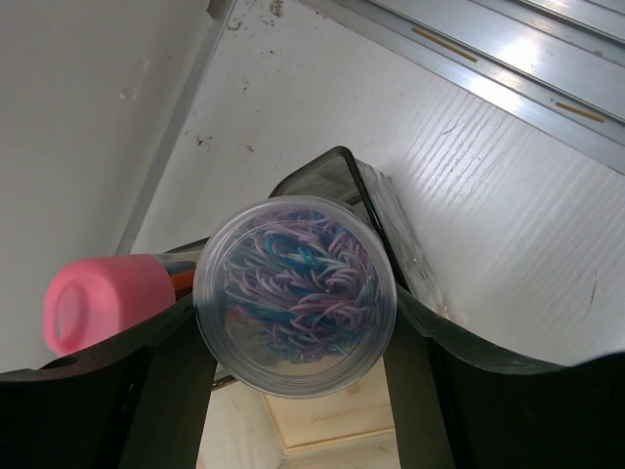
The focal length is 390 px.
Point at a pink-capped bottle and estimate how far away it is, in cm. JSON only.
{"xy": [107, 297], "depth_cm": 14.4}
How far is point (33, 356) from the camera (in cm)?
35.2
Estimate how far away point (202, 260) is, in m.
0.120
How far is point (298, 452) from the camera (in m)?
0.263
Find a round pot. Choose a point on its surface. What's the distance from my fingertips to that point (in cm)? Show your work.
Where the fingertips would meet: at (300, 287), depth ≈ 14.9 cm
Round pot: at (293, 292), depth ≈ 11.6 cm
Forward = object depth - fingertip depth = 11.6 - 14.9 = -3.3 cm
Right of the fingertips ≈ -0.1 cm
Down from the fingertips ≈ -0.3 cm
Straight-line distance = sqrt(forward^2 + right^2 + down^2) = sqrt((-3.3)^2 + (-0.1)^2 + (-0.3)^2) = 3.3 cm
